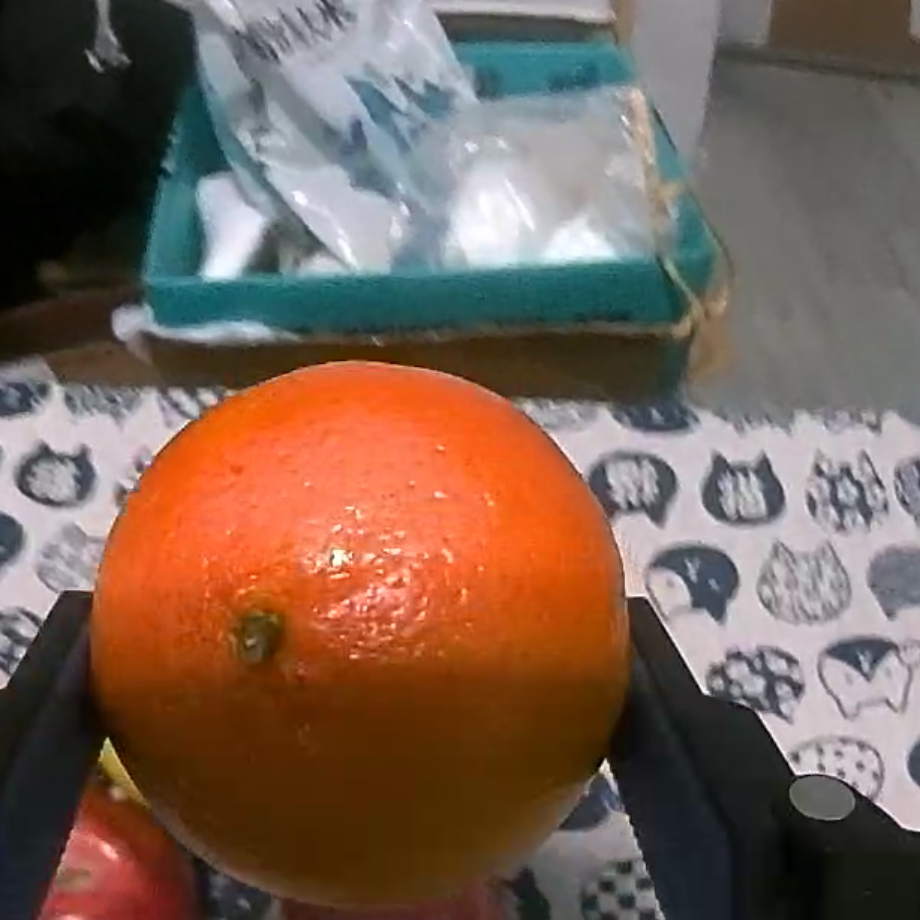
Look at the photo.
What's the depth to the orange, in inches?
3.3 inches
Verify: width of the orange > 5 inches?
no
